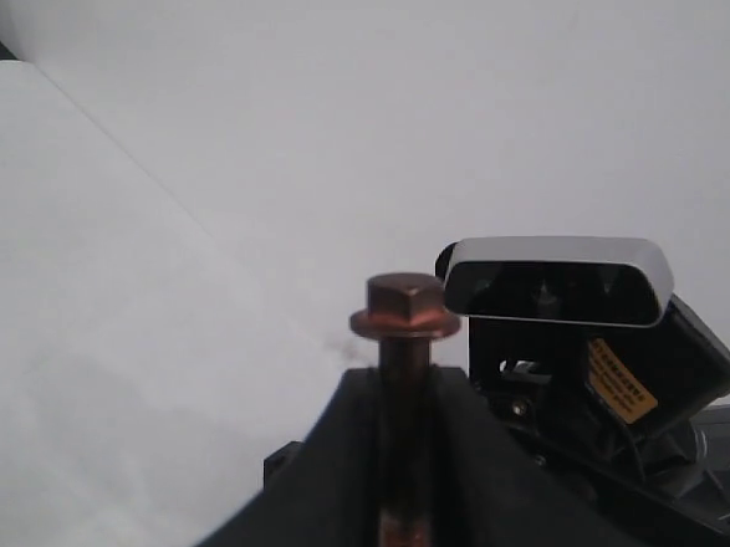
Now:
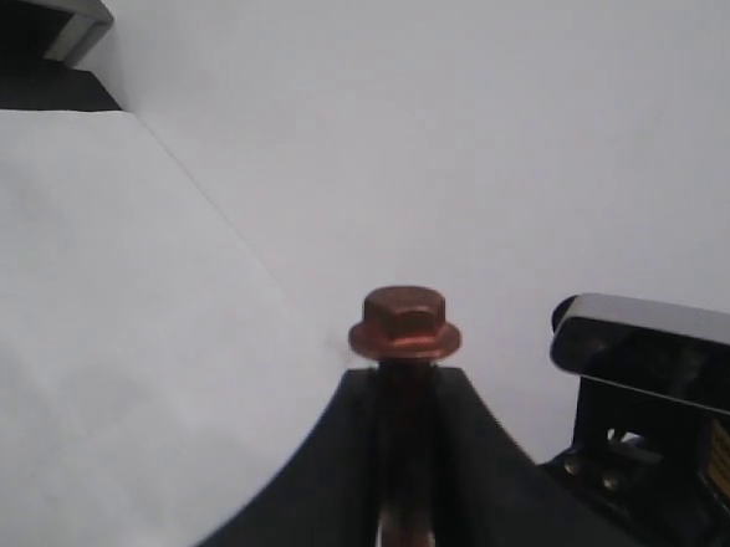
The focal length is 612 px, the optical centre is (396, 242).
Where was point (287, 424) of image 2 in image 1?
[212, 362]
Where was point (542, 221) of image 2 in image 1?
[452, 137]
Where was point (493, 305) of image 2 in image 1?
[411, 226]
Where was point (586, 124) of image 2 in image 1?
[485, 33]
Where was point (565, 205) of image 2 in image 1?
[472, 118]
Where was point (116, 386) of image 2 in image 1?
[13, 333]
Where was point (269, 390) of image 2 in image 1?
[190, 331]
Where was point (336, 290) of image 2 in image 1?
[254, 227]
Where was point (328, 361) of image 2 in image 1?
[255, 300]
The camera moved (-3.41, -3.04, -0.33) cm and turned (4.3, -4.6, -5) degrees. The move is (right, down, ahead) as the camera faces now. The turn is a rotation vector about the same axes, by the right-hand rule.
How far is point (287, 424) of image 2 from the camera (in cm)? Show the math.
Match in image 1: (212, 362)
Lens distortion: small
Corrected for the turn = (212, 362) rotated by (-4.3, 4.6, 5) degrees = (250, 393)
Shift in x = 250 − 287 = -37 px
Pixels from centre = 250 − 396 = -146 px
Depth = (focal length × move right − pixels from centre × move ahead) ÷ shift = (612 × (-3.41) − (-146) × (-0.33)) ÷ (-37) = (-2086.92 − 48.18) ÷ (-37) = -2135.1 ÷ (-37) = 57.7 cm
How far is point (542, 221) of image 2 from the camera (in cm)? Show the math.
Match in image 1: (452, 137)
Lens distortion: small
Corrected for the turn = (452, 137) rotated by (-4.3, 4.6, 5) degrees = (508, 190)
Shift in x = 508 − 542 = -34 px
Pixels from centre = 508 − 396 = 112 px
Depth = (focal length × move right − pixels from centre × move ahead) ÷ shift = (612 × (-3.41) − 112 × (-0.33)) ÷ (-34) = (-2086.92 − (-36.96)) ÷ (-34) = -2049.96 ÷ (-34) = 60.3 cm
